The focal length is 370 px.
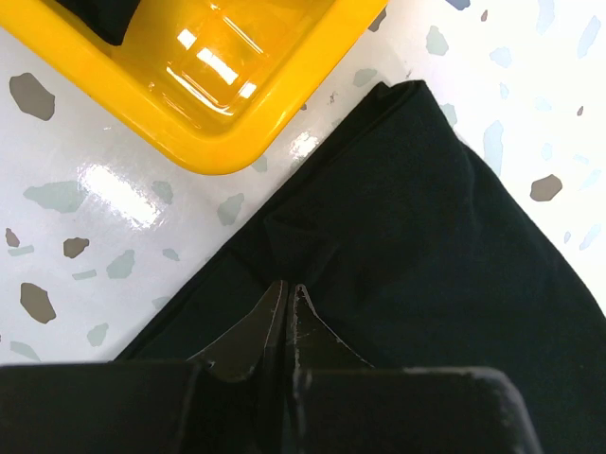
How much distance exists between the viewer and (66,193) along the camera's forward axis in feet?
0.526

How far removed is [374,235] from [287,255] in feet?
0.137

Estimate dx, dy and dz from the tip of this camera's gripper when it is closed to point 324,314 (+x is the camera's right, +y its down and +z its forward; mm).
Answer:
(15, 17, 31)

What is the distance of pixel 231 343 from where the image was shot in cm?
8.6

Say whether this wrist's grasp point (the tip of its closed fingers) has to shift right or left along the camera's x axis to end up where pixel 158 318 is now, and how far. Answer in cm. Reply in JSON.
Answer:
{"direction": "left", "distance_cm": 6.4}

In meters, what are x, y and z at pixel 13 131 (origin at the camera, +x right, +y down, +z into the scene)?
(-0.123, -0.041, 0.152)

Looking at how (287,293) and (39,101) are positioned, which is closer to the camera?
(287,293)

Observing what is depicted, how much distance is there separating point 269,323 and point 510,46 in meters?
0.173

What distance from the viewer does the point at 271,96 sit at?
0.104 m

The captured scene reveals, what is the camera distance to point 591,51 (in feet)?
0.594

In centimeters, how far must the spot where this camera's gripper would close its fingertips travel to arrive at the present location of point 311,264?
2.9

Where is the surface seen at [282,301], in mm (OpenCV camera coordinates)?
(-9, 23, 120)

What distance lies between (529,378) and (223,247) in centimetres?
18.9

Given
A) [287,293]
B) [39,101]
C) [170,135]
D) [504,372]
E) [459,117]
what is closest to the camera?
[170,135]

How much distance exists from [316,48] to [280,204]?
0.267 ft

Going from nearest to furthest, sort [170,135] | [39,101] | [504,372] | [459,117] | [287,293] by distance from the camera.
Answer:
[170,135]
[287,293]
[39,101]
[459,117]
[504,372]

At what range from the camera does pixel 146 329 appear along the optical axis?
0.577ft

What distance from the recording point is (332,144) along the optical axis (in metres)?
0.170

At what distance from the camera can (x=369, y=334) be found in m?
0.186

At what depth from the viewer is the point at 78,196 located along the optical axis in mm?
161

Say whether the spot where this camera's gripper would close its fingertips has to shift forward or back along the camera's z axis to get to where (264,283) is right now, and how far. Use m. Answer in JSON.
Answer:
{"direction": "forward", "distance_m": 0.031}

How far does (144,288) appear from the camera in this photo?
175 mm

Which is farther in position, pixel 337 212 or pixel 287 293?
pixel 337 212

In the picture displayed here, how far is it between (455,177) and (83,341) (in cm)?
19.2

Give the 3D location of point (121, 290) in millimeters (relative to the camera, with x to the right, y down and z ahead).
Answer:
(-89, 29, 174)

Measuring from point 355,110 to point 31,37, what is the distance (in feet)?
0.392

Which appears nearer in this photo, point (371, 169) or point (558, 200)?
point (371, 169)
